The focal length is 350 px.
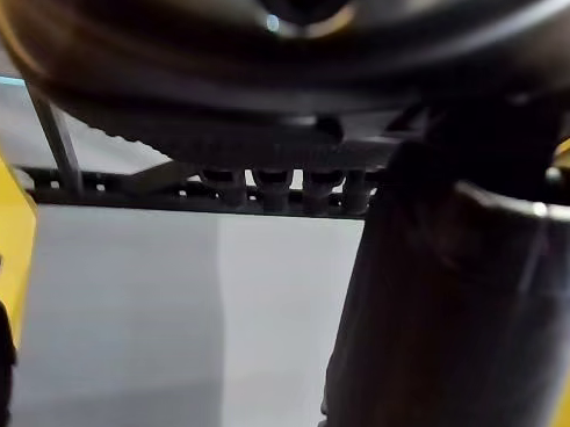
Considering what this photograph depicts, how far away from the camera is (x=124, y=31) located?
48 millimetres

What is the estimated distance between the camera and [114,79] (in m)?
0.051

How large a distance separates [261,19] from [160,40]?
0.044ft

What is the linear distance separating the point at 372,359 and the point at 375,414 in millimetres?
11

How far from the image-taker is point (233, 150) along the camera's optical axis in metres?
0.069

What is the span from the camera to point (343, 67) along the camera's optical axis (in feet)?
0.160

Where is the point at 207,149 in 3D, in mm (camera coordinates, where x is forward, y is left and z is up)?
(70, 15, 12)

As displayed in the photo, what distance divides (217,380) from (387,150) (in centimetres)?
76.4

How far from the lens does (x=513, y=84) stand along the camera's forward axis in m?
0.049

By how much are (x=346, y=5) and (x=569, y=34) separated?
2.9 centimetres

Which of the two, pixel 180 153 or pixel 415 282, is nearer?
pixel 415 282

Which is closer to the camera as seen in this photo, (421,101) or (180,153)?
(421,101)

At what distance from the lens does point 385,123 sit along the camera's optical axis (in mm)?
54

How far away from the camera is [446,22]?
0.045 meters

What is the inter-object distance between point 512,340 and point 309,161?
0.150 ft

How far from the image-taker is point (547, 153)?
0.162 ft

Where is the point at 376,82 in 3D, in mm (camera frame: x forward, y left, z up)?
(50, -13, 18)

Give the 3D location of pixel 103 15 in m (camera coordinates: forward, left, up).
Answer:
(0.047, 0.023, 0.025)

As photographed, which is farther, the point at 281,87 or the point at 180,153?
the point at 180,153

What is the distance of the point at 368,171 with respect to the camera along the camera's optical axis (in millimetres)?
86
